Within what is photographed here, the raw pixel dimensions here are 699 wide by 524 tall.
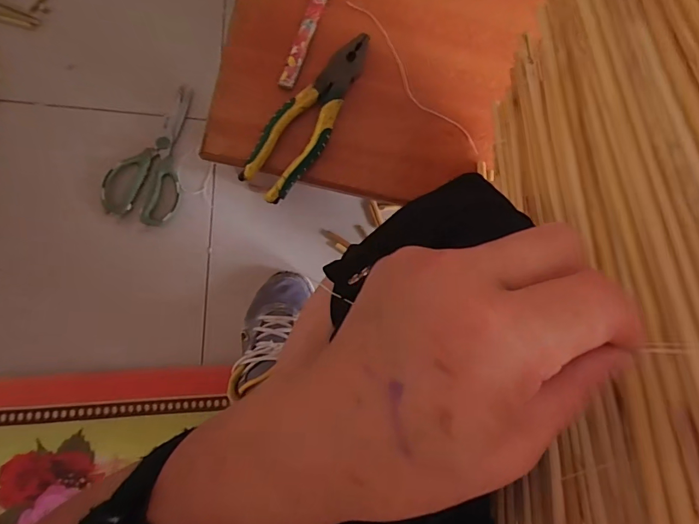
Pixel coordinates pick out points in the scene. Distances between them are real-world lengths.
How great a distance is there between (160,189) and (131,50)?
25.4cm

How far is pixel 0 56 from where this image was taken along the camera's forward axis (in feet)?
2.006

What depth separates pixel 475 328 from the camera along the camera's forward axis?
0.354ft

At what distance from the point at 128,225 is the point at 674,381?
2.190 feet

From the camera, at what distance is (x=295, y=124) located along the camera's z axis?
1.380ft

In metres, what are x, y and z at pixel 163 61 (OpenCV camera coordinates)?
(-0.315, -0.339, 0.725)

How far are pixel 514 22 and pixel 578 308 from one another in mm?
454

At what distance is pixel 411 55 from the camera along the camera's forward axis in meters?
0.445

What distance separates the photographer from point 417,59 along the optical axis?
447mm

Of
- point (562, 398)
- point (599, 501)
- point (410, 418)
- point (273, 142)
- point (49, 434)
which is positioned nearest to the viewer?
point (410, 418)

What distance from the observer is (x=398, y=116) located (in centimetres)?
44.7

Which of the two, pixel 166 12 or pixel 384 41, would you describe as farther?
pixel 166 12

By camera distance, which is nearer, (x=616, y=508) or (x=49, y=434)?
(x=616, y=508)

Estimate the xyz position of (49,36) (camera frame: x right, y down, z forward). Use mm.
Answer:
(-440, -331, 631)

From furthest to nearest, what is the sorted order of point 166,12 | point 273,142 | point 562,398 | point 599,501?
point 166,12 → point 273,142 → point 599,501 → point 562,398

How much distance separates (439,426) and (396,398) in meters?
0.013

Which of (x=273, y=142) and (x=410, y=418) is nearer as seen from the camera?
(x=410, y=418)

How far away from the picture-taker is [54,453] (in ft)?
2.000

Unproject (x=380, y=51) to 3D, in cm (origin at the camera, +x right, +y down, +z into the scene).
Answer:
(3.3, -21.8, 43.9)

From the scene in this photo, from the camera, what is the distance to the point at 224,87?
1.362 ft

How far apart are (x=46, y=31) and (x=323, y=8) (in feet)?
1.543

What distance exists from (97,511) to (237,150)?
1.103ft

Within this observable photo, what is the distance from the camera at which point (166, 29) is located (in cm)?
72.4
